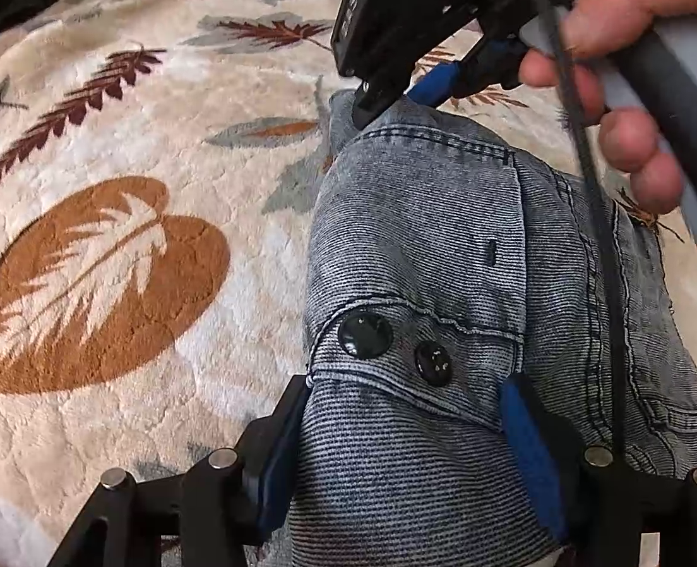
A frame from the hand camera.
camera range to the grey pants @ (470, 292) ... 126 millimeters
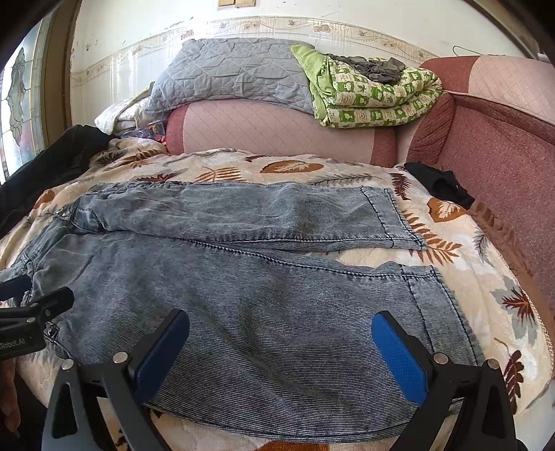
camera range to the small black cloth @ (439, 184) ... 435 millimeters
